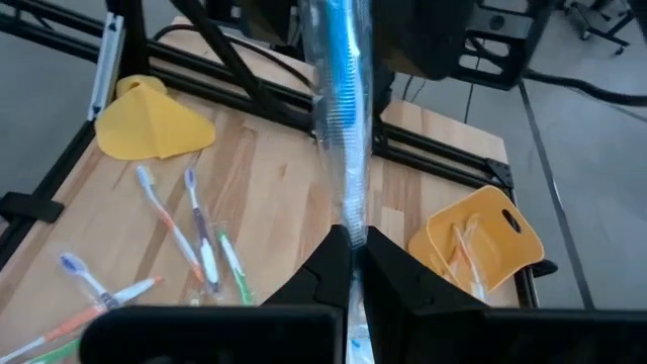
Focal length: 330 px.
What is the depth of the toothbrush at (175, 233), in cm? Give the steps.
True span ≈ 18.6 cm
Endpoints: (138, 166), (202, 283)
Span in pixels = √((202 − 138)² + (283 − 166)²) = 133 px
Distance = focal length × true span ÷ span in pixels = 330 × 18.6 ÷ 133 = 46.2 cm
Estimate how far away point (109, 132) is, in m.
0.460
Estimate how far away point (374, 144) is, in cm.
61.1
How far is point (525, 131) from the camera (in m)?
2.538
